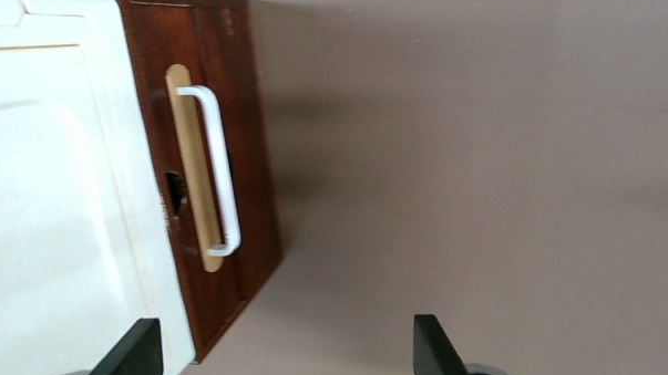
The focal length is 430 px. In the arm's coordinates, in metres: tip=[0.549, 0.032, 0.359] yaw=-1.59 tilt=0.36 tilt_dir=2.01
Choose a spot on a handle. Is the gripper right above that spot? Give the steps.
Handle: pixel (206, 97)
Spot straight below the gripper: (405, 116)
Gap right in the image ≈ -0.159 m
Gap up in the image ≈ 0.038 m
Image right, in the arm's axes = (cos(yaw), sin(yaw)) = (cos(-1.59), sin(-1.59)) = (-0.019, -1.000)
Image up, in the arm's axes = (-sin(yaw), cos(yaw)) = (1.000, -0.019)
Move = gap right * image right + gap up * image up = -0.159 * (-0.019, -1.000) + 0.038 * (1.000, -0.019) = (0.041, 0.158) m
Goal = tip + move = (0.549, 0.032) + (0.041, 0.158) = (0.590, 0.190) m
Distance to move = sqrt(0.041^2 + 0.158^2) = 0.163 m
Lined up (within 0.02 m)? 0.163 >= 0.02, so no
